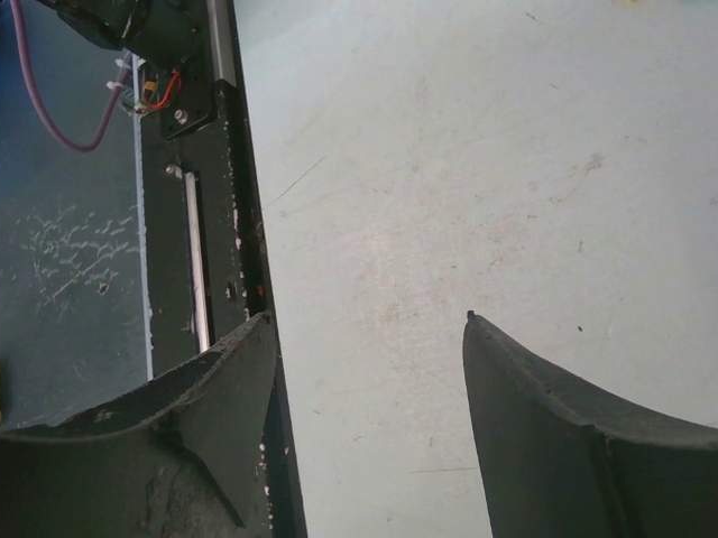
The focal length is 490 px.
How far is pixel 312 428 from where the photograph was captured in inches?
14.92

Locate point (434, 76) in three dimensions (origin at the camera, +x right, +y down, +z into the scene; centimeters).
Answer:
(5.9, -15.0, 37.6)

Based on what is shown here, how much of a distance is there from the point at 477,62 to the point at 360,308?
20.7cm

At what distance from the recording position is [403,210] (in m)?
0.371

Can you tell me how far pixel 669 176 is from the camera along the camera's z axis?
0.287m

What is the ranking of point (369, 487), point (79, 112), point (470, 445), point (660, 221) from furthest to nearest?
point (79, 112), point (369, 487), point (470, 445), point (660, 221)

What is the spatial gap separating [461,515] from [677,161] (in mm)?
261

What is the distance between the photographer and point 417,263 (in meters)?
0.358

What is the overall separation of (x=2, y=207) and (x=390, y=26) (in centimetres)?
57.0

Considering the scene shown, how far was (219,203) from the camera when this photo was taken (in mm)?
462

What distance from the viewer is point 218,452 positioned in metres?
0.092

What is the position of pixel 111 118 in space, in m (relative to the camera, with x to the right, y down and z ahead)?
(-0.286, -0.175, 0.565)

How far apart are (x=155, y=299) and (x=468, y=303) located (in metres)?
0.311

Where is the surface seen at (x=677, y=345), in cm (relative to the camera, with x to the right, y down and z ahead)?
(18.4, 4.4, 27.2)

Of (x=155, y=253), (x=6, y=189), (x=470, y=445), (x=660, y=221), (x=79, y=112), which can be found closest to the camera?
(x=660, y=221)

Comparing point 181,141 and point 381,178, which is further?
point 181,141

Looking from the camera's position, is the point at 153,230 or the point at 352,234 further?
the point at 153,230

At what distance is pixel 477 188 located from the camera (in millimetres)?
345

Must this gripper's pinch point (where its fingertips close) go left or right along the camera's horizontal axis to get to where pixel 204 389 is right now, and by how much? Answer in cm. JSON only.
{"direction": "left", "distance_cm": 3.1}

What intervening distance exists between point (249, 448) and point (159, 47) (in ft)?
1.565

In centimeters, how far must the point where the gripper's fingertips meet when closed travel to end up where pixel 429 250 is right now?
21.3

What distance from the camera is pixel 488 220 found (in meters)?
0.337

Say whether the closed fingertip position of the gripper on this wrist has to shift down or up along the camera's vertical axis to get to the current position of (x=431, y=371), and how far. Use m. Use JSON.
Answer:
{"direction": "down", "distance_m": 0.055}

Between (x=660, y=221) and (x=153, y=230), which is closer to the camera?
(x=660, y=221)

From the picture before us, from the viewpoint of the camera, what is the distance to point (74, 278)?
55.0cm

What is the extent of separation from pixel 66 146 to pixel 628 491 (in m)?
0.665

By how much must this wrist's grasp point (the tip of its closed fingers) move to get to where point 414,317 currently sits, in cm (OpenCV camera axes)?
(3.8, 1.9, 20.3)
